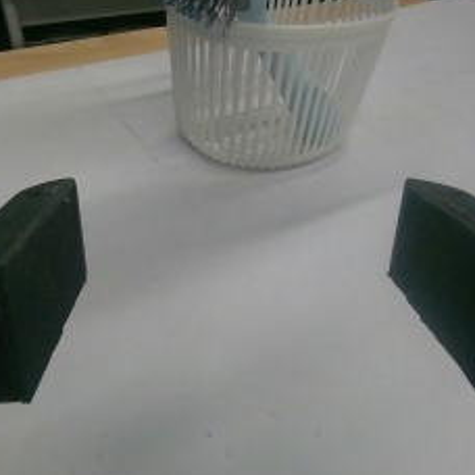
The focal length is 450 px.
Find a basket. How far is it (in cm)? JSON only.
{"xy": [269, 78], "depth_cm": 24.3}
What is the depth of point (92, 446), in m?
0.17
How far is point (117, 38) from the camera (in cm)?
47.8
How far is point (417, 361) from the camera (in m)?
0.20
